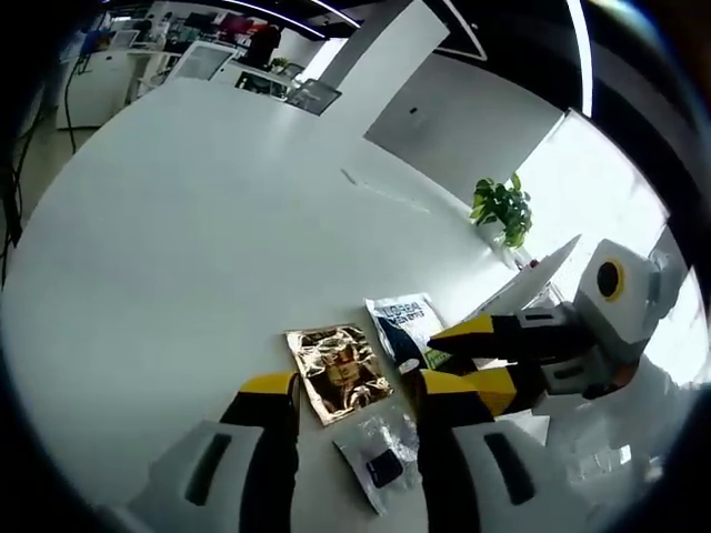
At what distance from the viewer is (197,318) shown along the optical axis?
0.110m

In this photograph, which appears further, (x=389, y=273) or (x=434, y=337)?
(x=389, y=273)

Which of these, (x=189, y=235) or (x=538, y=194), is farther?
(x=538, y=194)

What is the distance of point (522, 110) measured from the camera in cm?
183.0

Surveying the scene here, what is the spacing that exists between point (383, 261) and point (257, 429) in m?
0.232

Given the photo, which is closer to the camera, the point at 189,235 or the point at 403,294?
the point at 189,235

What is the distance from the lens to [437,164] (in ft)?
8.712

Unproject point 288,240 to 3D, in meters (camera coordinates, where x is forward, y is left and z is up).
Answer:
(0.203, 0.064, 0.024)

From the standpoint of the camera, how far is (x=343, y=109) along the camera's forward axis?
2312 millimetres

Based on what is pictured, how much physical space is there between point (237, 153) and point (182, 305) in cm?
23.5

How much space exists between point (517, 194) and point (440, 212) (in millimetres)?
556

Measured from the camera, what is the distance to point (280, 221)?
0.215 metres

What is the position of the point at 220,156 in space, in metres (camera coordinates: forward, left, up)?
(0.230, 0.173, 0.137)

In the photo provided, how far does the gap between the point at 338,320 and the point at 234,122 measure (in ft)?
1.310

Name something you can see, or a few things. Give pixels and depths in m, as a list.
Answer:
- white round worktop (200, 222): 0.153 m
- shiny gold foil sachet (339, 369): 0.144 m
- green potted plant (501, 209): 0.918 m

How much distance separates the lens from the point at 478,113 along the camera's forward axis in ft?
7.281

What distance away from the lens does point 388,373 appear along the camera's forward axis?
163 mm

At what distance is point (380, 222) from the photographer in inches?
13.77
